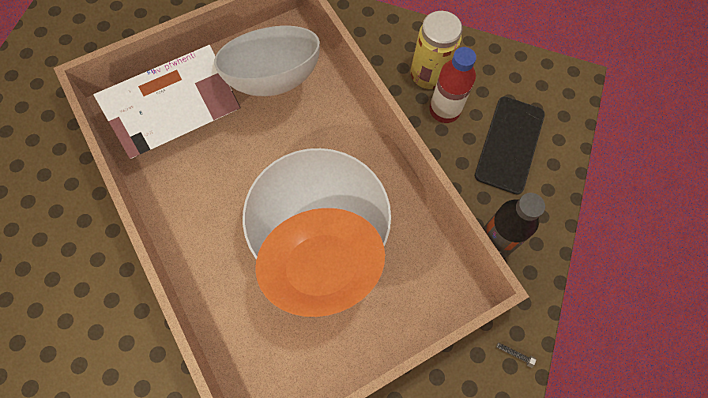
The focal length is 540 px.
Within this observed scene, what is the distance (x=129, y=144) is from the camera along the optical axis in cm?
73.5

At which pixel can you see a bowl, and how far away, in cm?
[269, 60], 80.4 cm

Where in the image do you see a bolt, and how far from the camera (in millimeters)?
(517, 354), 708 millimeters

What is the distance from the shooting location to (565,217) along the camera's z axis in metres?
0.790

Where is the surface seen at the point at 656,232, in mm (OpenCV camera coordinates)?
(907, 101, 1613)

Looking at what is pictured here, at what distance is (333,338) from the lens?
713 millimetres

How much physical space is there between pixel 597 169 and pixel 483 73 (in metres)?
0.984

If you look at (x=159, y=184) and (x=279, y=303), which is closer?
(x=279, y=303)

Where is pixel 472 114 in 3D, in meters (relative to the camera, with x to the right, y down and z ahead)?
(0.187, -0.134, 0.847)

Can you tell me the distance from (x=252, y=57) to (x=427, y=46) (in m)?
0.259

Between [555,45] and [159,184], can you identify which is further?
[555,45]

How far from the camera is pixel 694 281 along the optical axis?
156.3 centimetres

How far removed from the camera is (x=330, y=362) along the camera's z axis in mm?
702

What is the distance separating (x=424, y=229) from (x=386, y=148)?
139mm

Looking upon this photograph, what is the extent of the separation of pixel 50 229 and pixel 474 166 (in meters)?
0.618

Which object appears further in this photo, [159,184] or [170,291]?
[159,184]

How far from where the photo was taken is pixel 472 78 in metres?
0.746

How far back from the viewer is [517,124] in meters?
0.833

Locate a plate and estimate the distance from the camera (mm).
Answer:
(320, 262), 686 mm

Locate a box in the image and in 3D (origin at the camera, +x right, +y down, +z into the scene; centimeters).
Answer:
(167,102), at (-25.8, -13.3, 74.2)

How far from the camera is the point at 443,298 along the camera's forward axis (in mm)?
738
